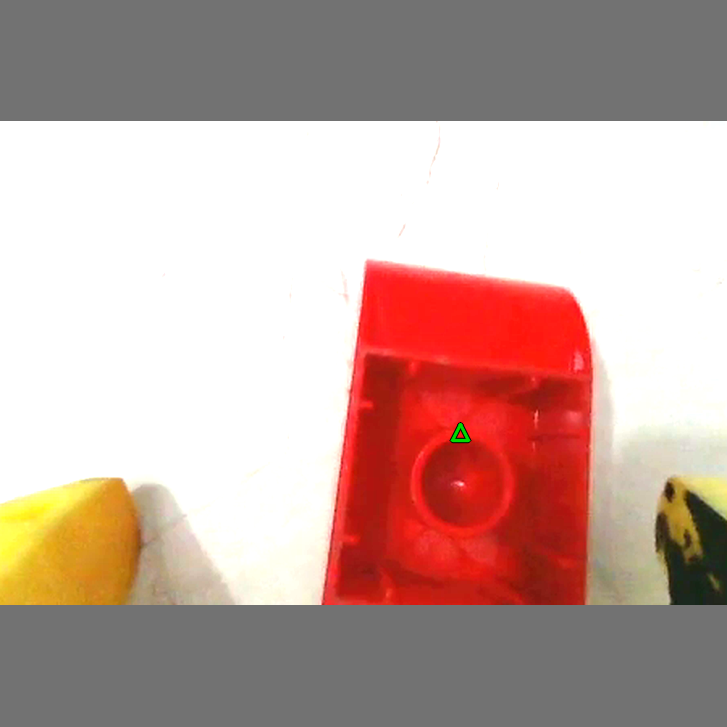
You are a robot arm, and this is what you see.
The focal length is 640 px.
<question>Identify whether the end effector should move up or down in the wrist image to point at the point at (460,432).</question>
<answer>up</answer>
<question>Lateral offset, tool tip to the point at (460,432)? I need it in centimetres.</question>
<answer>0.9cm to the right</answer>
